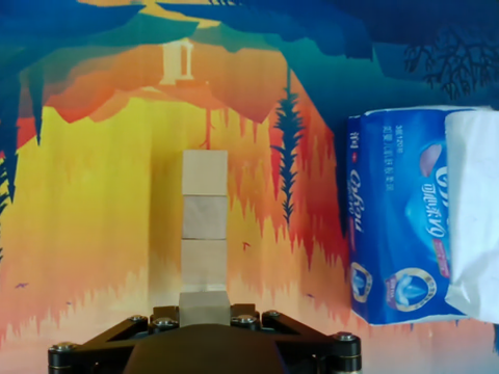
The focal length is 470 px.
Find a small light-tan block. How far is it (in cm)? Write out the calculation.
Position in the image: (202, 252)
Endpoints: (181, 265), (226, 265)
Size in the image = 226 - 181 = 45 px
Actual size: about 2.9 cm
Distance = focal length * actual size / size in the image = 470 * 2.9 / 45 = 30.3 cm
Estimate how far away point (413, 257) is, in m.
0.29
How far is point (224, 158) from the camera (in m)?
0.30
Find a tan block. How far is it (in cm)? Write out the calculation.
Position in the image: (205, 162)
Endpoints: (183, 172), (227, 173)
Size in the image = sqrt((227 - 183)^2 + (173 - 172)^2) = 44 px
Actual size: about 2.8 cm
Distance = focal length * actual size / size in the image = 470 * 2.8 / 44 = 29.9 cm
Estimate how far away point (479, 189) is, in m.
0.30
